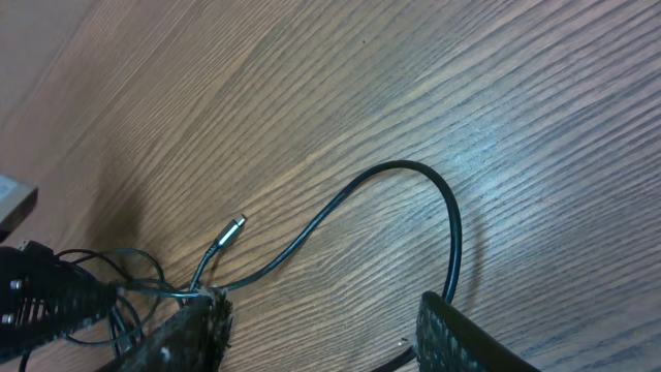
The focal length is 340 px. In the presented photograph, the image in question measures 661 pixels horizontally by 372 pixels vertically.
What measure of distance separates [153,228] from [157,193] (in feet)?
0.116

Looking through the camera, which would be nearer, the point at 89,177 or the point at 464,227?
the point at 464,227

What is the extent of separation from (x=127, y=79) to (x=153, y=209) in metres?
0.167

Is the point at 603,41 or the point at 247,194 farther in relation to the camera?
the point at 247,194

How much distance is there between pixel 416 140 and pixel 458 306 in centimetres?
10.4

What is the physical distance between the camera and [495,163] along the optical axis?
195 millimetres

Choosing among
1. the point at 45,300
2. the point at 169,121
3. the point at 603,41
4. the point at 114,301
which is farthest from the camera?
the point at 169,121

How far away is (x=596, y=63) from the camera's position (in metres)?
0.177

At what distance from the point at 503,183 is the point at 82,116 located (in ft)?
1.595

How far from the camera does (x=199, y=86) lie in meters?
0.325

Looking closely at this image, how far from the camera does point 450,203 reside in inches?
8.00

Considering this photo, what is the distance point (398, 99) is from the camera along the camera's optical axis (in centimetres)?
22.7

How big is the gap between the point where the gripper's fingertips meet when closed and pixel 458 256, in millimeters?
127

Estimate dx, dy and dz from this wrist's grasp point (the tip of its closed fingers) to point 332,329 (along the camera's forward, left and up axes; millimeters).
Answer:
(137, -3, -65)

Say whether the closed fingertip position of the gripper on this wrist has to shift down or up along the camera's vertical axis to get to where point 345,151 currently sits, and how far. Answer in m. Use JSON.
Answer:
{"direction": "up", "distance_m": 0.059}

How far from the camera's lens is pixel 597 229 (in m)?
0.169

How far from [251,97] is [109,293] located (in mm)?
204

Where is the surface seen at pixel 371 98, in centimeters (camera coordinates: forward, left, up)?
(23.7, -3.1, 6.1)

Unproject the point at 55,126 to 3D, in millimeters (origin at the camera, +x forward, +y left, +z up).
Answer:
(459, 376, 80)

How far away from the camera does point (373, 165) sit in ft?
0.755

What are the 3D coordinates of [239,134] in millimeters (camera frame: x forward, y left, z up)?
(293, 77, 43)

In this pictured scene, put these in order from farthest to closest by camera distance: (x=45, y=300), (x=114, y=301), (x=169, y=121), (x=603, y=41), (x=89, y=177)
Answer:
(x=89, y=177) → (x=169, y=121) → (x=114, y=301) → (x=45, y=300) → (x=603, y=41)

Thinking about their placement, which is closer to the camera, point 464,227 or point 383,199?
point 464,227

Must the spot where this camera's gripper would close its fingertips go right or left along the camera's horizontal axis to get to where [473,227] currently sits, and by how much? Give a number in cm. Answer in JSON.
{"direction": "right", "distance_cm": 8.6}

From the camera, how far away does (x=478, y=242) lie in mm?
194

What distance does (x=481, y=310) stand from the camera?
18.9 cm

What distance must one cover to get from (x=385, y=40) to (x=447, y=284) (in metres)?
0.168
